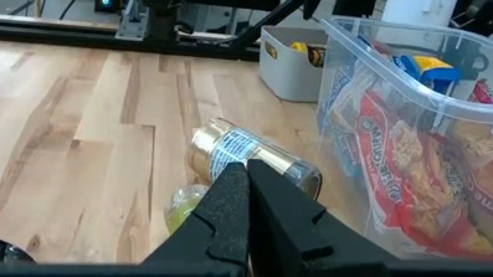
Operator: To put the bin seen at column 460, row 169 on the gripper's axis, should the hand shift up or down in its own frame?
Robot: Down.
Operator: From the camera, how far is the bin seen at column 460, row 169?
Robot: Roughly 0.284 m.
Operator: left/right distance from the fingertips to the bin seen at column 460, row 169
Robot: 0.170 m to the right.
